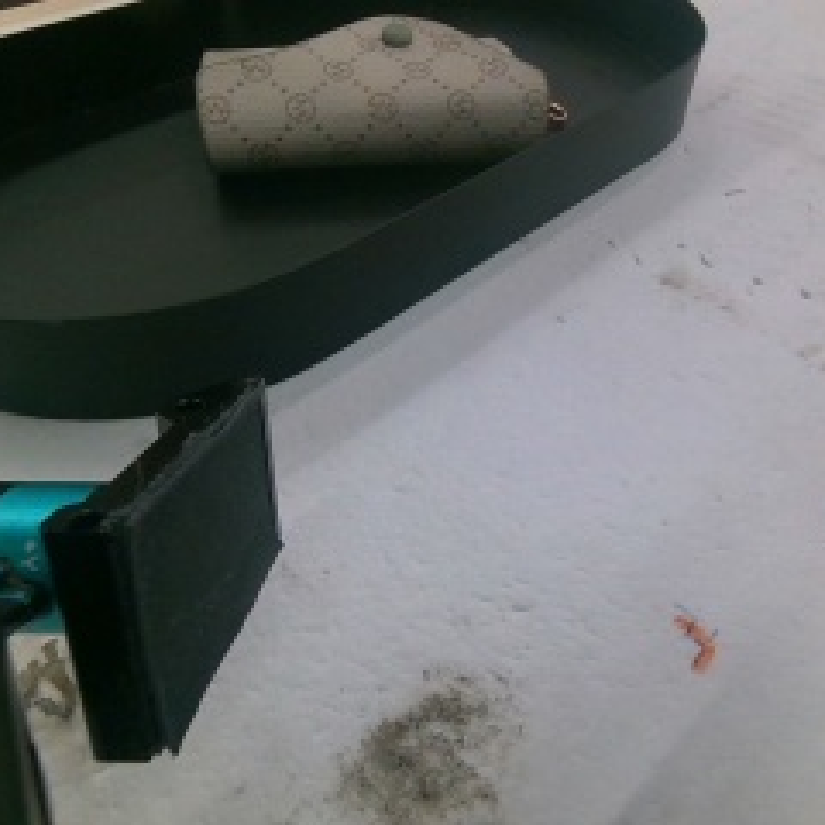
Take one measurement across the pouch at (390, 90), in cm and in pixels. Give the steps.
Actual size ≈ 10.9 cm
Endpoints: (197, 98), (547, 85)
Apparent size = √((547 − 197)² + (98 − 85)²) = 350 px
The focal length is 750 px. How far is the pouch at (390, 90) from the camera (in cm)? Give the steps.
Distance = focal length × actual size ÷ apparent size = 750 × 10.9 ÷ 350 = 23.4 cm
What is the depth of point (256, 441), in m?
0.099
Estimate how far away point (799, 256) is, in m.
0.239
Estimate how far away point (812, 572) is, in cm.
15.6
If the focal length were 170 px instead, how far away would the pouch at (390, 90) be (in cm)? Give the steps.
Distance = focal length × actual size ÷ apparent size = 170 × 10.9 ÷ 350 = 5.3 cm
